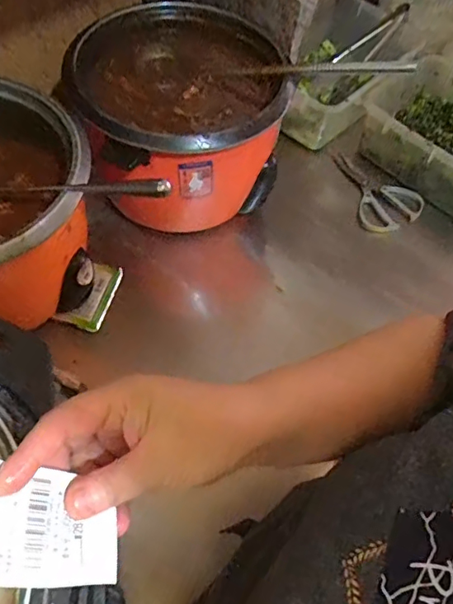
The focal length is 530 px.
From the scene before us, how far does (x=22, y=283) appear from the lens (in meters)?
0.726

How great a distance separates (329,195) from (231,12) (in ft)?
1.137

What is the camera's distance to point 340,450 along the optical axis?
1.113 ft

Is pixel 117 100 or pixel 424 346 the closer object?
pixel 424 346

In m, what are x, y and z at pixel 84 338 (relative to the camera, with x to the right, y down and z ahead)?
(-0.205, 0.052, 0.751)

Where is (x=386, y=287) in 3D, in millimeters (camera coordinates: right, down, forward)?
(302, -28, 1011)

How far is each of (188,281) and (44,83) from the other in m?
0.427

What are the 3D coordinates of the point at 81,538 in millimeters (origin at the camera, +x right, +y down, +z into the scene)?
(-73, 119, 259)

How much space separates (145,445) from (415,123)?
1.281 meters

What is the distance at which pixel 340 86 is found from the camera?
4.174 ft

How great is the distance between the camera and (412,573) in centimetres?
24.3

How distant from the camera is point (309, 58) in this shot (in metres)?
1.406

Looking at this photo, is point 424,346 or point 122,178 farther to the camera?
point 122,178

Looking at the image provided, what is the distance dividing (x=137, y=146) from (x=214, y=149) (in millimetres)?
97

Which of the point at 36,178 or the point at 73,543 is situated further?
the point at 36,178

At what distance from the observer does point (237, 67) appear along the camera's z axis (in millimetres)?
825

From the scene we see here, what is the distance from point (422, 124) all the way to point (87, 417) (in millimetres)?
1294

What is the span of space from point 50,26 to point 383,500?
36.36 inches

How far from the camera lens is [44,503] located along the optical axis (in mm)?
258

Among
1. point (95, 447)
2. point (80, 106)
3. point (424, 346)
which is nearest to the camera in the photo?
point (95, 447)

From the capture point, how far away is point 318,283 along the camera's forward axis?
3.108ft

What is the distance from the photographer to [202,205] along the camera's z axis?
0.776 m

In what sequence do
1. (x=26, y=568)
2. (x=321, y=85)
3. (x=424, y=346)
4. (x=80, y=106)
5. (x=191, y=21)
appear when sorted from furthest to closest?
(x=321, y=85) → (x=191, y=21) → (x=80, y=106) → (x=424, y=346) → (x=26, y=568)
